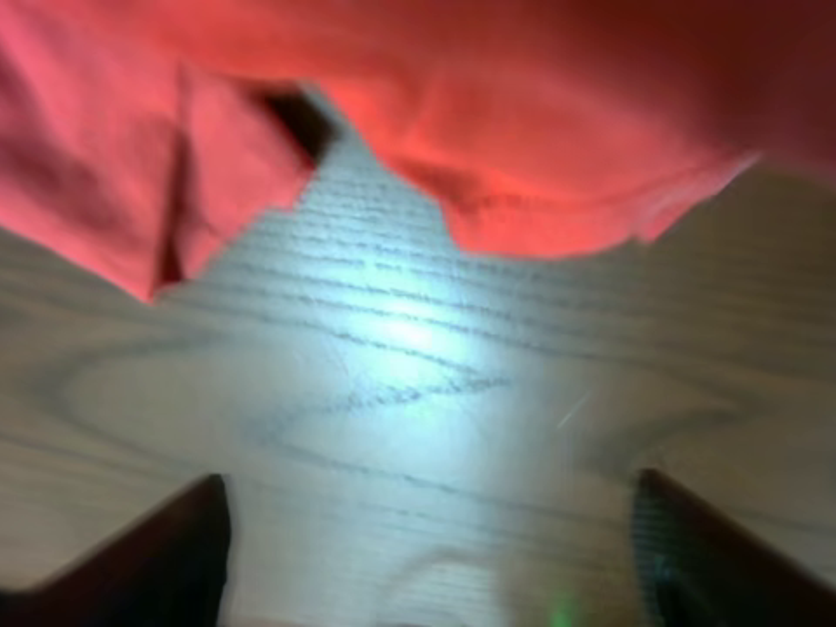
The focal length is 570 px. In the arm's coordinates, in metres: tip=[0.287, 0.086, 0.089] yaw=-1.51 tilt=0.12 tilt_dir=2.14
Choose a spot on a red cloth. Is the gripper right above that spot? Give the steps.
Red cloth: at (568, 114)
Spot straight below the gripper: (461, 270)
Error right in the picture ≈ 0.026 m
Error up in the picture ≈ 0.054 m
Picture right, in the arm's axes = (cos(yaw), sin(yaw)) = (cos(-1.51), sin(-1.51)) = (0.061, -0.998)
Picture up, in the arm's axes = (-sin(yaw), cos(yaw)) = (0.998, 0.061)
Move = error right * picture right + error up * picture up = 0.026 * (0.061, -0.998) + 0.054 * (0.998, 0.061) = (0.055, -0.023) m
New position = tip + move = (0.287, 0.086) + (0.055, -0.023) = (0.342, 0.063) m
Length of the move = sqrt(0.055^2 + (-0.023)^2) = 0.060 m
Lined up (within 0.02 m)? 0.060 >= 0.02, so no
